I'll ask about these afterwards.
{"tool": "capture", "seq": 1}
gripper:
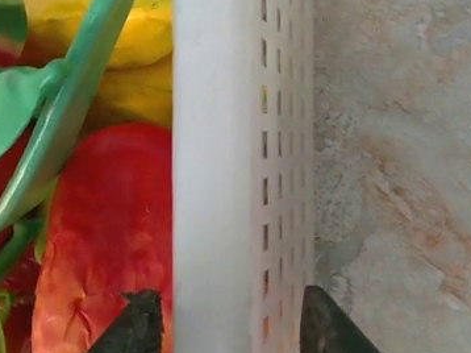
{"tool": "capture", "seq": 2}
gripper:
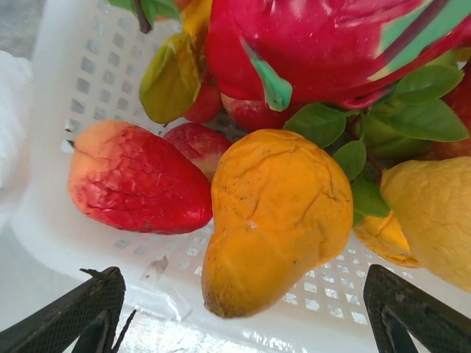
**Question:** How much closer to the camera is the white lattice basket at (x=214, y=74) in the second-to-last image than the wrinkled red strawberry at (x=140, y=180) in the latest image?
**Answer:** 55 millimeters.

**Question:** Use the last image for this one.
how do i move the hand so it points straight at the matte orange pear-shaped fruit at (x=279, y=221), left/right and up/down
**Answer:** Right by 13 millimeters, up by 13 millimeters.

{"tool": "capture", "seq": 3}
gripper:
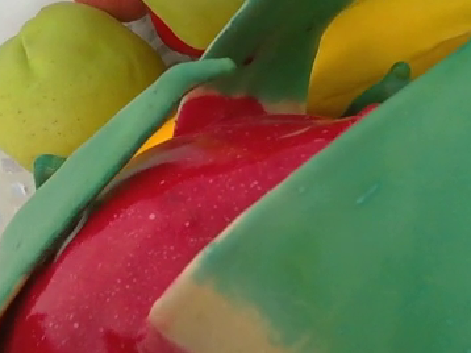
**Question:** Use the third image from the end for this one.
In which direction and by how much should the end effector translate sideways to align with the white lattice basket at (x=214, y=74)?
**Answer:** Left by 3 millimeters.

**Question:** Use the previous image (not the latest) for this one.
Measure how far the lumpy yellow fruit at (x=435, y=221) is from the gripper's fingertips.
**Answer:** About 73 millimeters.

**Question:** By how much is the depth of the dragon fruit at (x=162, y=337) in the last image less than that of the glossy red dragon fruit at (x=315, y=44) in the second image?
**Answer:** 33 millimeters.

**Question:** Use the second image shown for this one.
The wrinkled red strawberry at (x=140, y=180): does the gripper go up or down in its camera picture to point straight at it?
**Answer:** Up.

